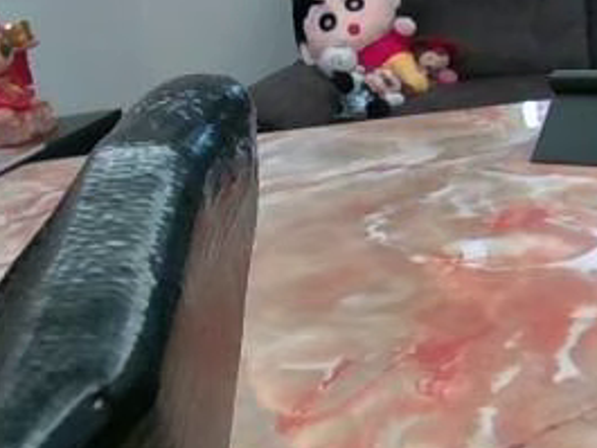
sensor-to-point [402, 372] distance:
17 inches
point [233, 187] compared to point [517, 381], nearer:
point [233, 187]
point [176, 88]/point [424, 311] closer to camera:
point [176, 88]
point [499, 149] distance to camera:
30 inches
